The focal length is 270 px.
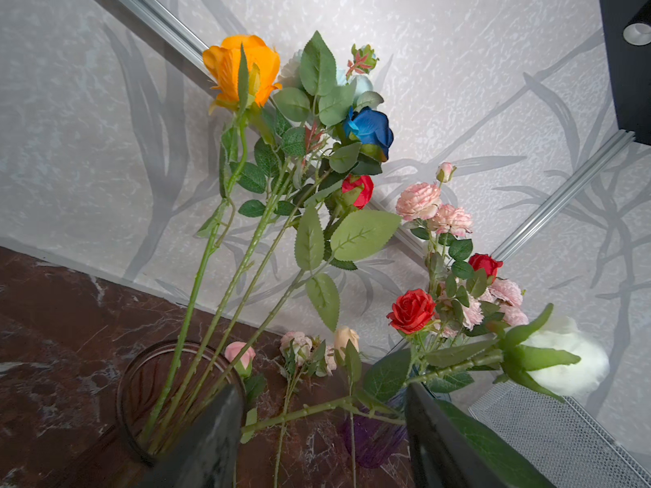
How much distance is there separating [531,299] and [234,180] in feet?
2.795

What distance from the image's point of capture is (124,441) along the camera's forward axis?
0.539ft

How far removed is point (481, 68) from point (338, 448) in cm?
76.6

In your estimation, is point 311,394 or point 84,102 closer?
point 84,102

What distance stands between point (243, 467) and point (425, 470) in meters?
0.442

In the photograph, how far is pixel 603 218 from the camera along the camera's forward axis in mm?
720

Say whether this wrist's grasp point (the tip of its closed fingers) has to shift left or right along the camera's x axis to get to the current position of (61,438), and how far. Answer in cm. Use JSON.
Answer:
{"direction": "left", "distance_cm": 29.1}

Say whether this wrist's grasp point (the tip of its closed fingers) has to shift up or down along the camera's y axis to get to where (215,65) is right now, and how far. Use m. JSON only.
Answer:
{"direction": "up", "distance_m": 0.208}

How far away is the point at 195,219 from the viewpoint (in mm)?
515

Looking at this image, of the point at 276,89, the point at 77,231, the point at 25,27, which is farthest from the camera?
the point at 77,231

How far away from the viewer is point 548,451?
1.989 ft

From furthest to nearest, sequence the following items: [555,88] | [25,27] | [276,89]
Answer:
1. [555,88]
2. [25,27]
3. [276,89]

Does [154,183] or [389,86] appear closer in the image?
[154,183]

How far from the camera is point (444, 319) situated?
0.521m

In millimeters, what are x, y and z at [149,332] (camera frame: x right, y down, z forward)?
(-300, 140, 461)

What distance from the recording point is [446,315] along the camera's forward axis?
514mm

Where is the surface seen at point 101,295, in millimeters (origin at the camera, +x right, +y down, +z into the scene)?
(-372, 80, 449)

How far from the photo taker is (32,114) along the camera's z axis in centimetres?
36.7

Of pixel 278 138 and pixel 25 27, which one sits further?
pixel 25 27

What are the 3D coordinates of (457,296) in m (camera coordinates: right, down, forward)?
(0.228, 0.085, 0.479)

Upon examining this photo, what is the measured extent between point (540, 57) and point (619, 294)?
0.532 m

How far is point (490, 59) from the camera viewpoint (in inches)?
21.12

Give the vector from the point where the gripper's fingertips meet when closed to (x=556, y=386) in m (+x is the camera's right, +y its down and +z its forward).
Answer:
(0.156, 0.038, 0.090)

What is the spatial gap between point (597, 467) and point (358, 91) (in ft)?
2.612

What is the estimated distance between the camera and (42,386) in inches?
12.58

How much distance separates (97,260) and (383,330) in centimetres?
76.6

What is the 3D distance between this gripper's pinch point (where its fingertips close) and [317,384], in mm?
623
